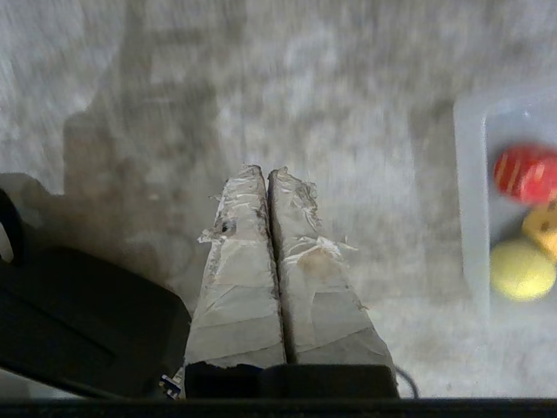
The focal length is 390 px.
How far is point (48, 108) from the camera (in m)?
0.41
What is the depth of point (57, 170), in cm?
44.8
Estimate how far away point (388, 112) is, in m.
0.40
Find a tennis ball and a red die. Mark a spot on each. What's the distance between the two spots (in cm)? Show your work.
Tennis ball: pixel (524, 272), depth ≈ 41.4 cm
Red die: pixel (534, 165), depth ≈ 37.8 cm
Difference in the image plane ≈ 11.3 cm
Depth difference = 41.4 - 37.8 = 3.6 cm
Total distance = √(difference in the image plane² + depth difference²) = √(11.3² + 3.6²) = 11.9 cm
